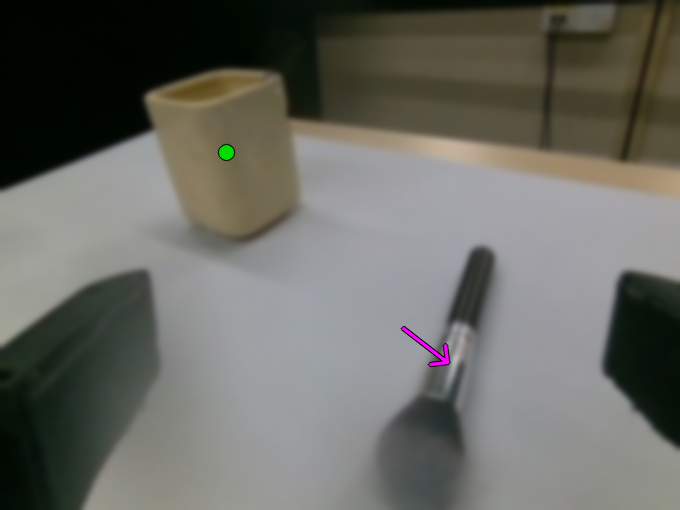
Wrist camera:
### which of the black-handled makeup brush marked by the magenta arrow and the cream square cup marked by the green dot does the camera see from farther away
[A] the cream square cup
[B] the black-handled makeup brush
[A]

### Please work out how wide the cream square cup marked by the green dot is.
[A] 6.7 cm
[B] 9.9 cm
[B]

